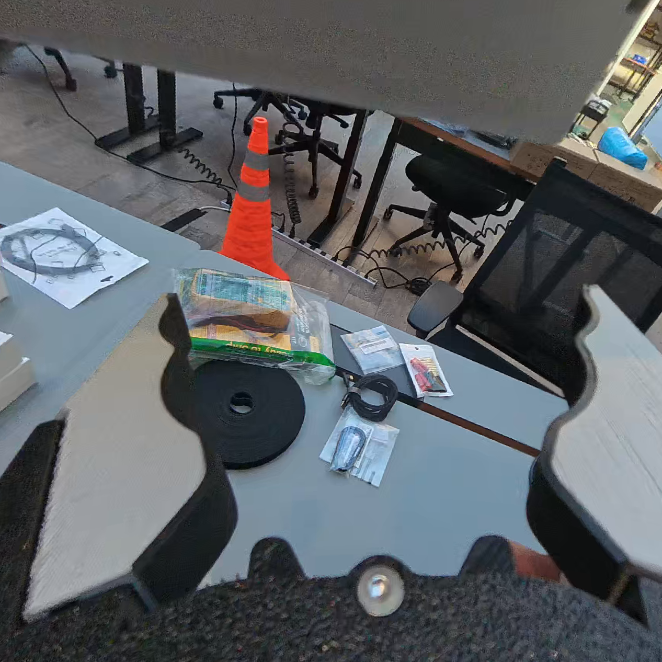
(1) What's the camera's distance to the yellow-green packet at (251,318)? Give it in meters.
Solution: 0.714 m
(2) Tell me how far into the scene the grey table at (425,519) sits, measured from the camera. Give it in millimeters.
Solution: 619 mm
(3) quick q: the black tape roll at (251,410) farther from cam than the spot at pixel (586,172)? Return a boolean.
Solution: False
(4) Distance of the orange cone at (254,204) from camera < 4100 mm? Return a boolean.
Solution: True
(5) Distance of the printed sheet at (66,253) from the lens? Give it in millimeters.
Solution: 826 mm
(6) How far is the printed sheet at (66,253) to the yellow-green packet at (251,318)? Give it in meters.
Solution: 0.380 m
